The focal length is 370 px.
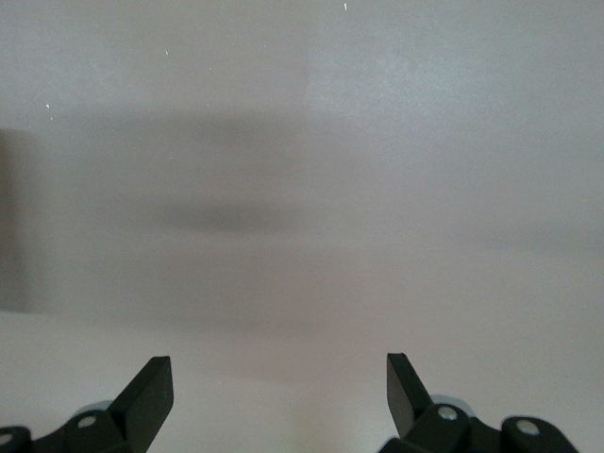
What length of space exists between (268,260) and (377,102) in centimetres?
22.9

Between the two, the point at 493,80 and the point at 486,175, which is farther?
the point at 486,175

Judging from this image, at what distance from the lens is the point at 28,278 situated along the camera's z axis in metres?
0.49

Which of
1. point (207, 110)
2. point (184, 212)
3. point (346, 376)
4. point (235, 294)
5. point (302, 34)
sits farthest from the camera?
point (346, 376)

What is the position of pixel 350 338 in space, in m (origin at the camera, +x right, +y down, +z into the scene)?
(0.063, 0.151, 0.499)

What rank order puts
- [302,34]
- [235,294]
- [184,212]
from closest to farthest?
[302,34] → [184,212] → [235,294]

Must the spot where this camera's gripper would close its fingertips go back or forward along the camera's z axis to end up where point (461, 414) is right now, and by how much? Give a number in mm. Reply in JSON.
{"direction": "back", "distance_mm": 61}

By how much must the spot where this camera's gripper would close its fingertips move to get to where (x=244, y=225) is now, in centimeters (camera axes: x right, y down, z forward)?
(-6.3, -6.3, 29.0)

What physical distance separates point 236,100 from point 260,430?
1.574 ft

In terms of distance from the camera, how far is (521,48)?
379 mm

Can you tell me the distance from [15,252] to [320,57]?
1.525ft

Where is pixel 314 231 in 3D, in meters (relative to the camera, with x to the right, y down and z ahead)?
(0.013, 0.005, 0.453)

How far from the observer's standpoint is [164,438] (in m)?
0.57

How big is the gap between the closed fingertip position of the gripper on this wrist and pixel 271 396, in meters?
0.42

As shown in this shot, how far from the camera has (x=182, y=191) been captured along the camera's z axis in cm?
44.4

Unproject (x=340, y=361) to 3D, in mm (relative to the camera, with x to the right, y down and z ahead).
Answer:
(50, 188, 512)

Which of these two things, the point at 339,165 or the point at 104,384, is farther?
the point at 104,384

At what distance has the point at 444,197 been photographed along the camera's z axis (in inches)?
17.01

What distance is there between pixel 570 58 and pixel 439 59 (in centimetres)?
13.6

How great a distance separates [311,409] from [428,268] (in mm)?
275

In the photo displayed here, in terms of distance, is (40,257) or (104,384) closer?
(40,257)

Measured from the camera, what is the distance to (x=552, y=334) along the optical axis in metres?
0.48

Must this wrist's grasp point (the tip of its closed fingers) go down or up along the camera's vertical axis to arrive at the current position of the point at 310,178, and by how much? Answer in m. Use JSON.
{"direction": "up", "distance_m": 0.118}

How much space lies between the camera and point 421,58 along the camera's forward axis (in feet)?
1.26

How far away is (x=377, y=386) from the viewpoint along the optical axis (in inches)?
20.57

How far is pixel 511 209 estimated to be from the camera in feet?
1.42

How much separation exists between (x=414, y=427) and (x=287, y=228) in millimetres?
361
